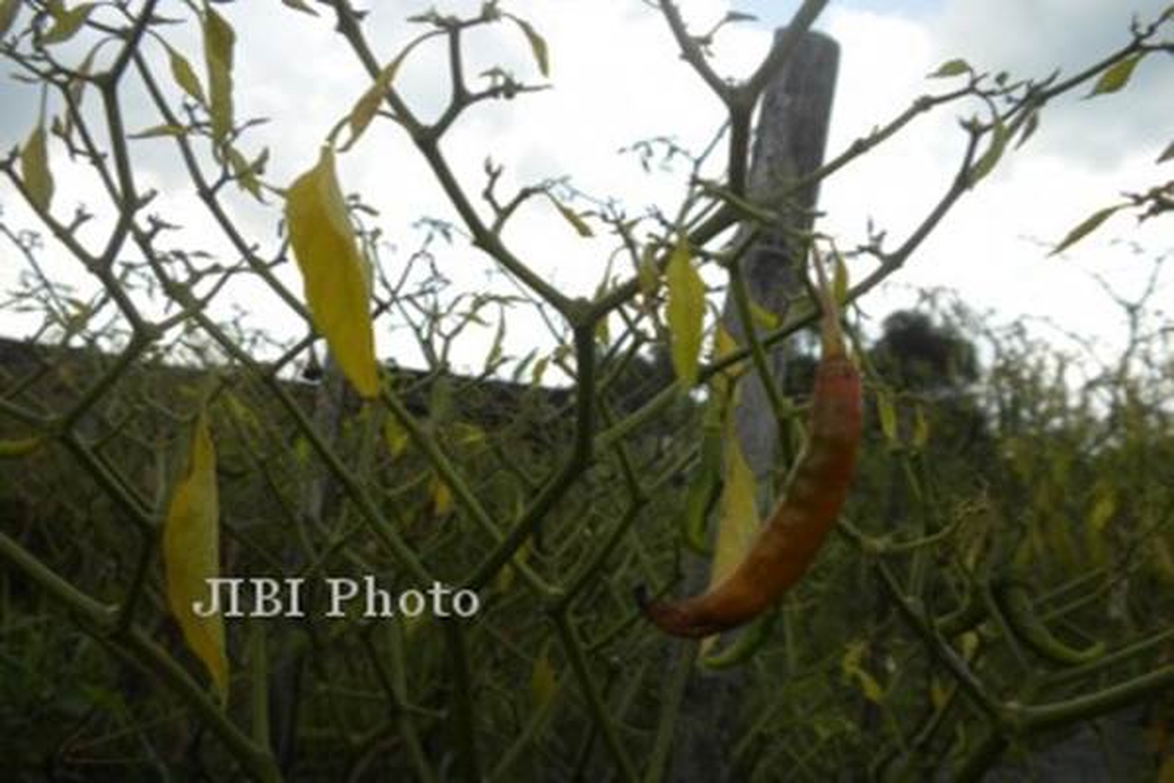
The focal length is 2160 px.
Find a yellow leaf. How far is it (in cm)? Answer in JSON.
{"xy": [196, 554], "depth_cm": 57.5}
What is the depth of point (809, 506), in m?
0.50
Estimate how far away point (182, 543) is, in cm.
57.7
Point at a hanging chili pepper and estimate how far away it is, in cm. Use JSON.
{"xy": [791, 507], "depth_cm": 49.7}
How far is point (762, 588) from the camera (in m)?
0.49
